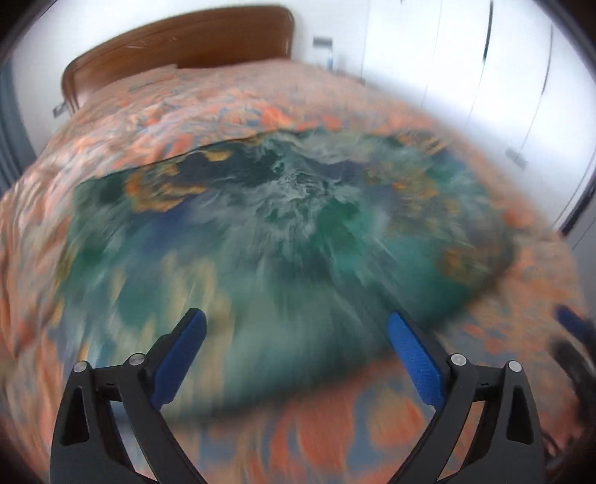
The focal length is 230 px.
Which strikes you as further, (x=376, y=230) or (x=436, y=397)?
(x=376, y=230)

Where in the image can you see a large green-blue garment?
[268,238]

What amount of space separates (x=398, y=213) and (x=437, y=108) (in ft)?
5.516

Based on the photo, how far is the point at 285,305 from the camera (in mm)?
146

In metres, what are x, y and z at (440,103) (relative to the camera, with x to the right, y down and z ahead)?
(1.046, -1.022, 1.156)

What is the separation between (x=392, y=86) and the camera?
4.953 ft

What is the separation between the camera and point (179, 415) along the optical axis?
0.316ft

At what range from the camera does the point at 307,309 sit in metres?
0.145

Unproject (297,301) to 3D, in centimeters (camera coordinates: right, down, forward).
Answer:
(0.2, 3.6, 14.8)

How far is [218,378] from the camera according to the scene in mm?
113

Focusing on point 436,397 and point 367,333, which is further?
point 367,333

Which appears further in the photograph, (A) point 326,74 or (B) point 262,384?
(A) point 326,74

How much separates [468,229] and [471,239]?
16 mm

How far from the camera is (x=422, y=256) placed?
0.173 metres

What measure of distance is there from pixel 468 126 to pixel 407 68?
0.723 m

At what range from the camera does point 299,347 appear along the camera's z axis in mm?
129

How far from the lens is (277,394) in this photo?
4.46 inches

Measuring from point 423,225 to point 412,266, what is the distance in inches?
2.16
